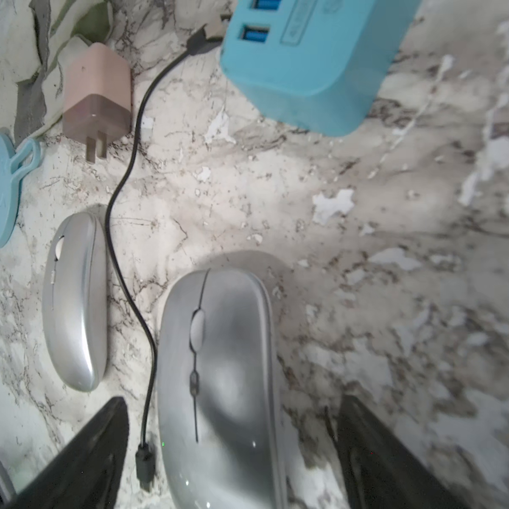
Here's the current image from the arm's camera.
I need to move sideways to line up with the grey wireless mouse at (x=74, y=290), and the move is 9.3 centimetres left.
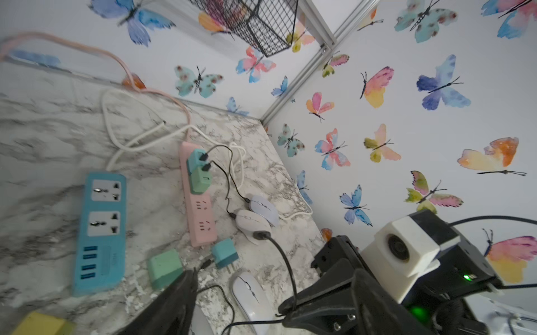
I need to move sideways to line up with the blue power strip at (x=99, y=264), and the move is 22.2 centimetres left.
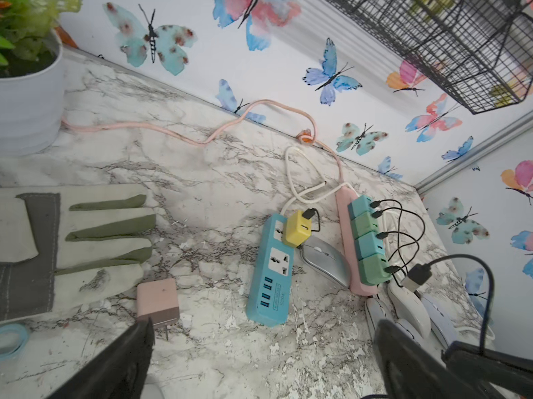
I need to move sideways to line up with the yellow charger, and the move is 5.8 centimetres right.
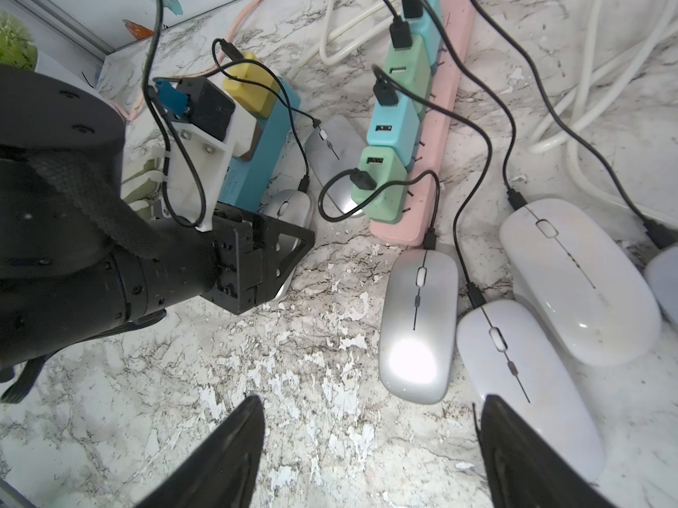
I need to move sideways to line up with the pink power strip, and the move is 3.2 centimetres right.
